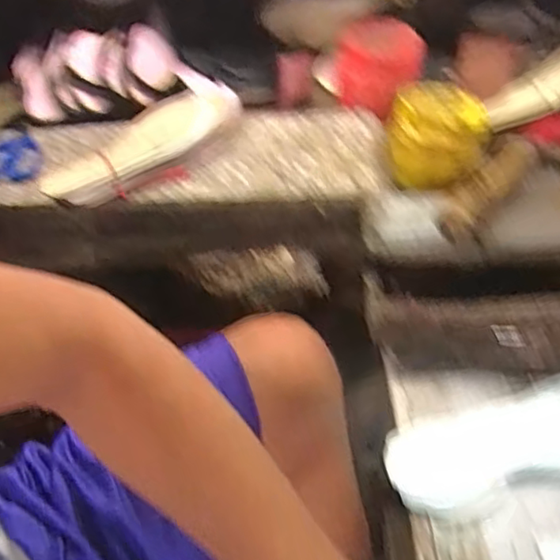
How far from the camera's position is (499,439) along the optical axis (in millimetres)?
694

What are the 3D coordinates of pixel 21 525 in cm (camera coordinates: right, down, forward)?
(-20.8, 19.6, 48.0)

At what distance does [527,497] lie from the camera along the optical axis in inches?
25.87

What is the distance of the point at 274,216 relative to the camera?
73.5cm

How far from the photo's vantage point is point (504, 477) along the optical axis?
669 millimetres

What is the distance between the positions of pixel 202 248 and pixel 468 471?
38.0cm

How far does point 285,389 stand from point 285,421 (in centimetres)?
3.1

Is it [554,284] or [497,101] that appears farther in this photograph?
[497,101]

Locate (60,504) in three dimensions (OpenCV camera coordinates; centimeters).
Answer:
(-18.2, 18.4, 49.6)

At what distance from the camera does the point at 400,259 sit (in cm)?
71.6

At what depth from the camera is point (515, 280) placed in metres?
0.751

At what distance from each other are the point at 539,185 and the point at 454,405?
26.7 cm

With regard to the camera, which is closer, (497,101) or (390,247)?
(390,247)

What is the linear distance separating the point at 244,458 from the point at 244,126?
0.522m

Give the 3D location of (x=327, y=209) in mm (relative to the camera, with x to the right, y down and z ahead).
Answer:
(49, -83, 725)

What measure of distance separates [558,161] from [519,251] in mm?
139

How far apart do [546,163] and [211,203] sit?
387 millimetres

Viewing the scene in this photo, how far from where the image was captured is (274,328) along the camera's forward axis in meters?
0.570

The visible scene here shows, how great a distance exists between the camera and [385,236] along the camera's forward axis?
0.707 metres

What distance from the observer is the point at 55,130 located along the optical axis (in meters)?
0.808
